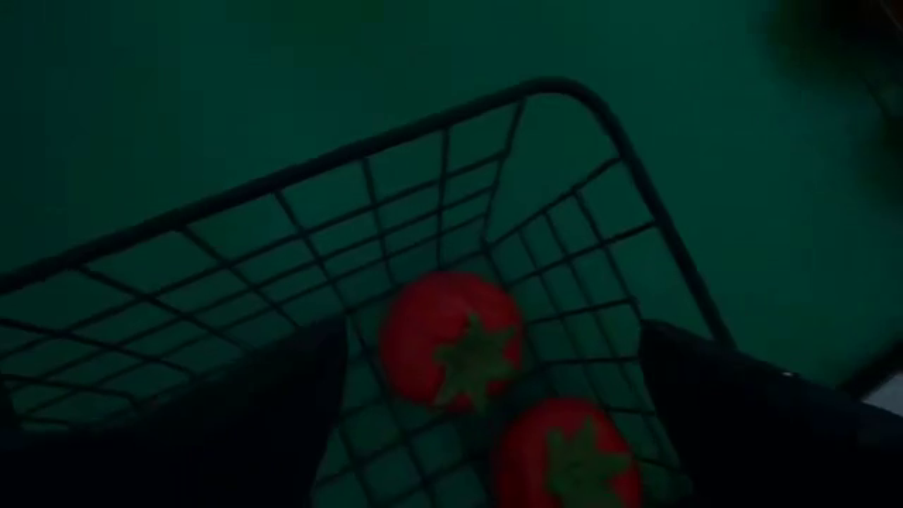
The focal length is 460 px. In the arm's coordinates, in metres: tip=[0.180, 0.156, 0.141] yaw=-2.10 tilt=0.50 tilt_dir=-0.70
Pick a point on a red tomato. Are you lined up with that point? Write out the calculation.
Red tomato: pixel (453, 325)
Going straight down, the gripper lands at: (460, 326)
Gap right in the image ~ -0.003 m
Gap up in the image ~ 0.001 m
Image right, in the arm's axes = (cos(yaw), sin(yaw)) = (cos(-2.10), sin(-2.10)) = (-0.505, -0.863)
Image up, in the arm's axes = (-sin(yaw), cos(yaw)) = (0.863, -0.505)
Move = gap right * image right + gap up * image up = -0.003 * (-0.505, -0.863) + 0.001 * (0.863, -0.505) = (0.002, 0.002) m
Goal = tip + move = (0.180, 0.156) + (0.002, 0.002) = (0.182, 0.158) m
Distance to move = sqrt(0.002**2 + 0.002**2) = 0.003 m
Lined up (within 0.02 m)? 0.003 < 0.02, so yes
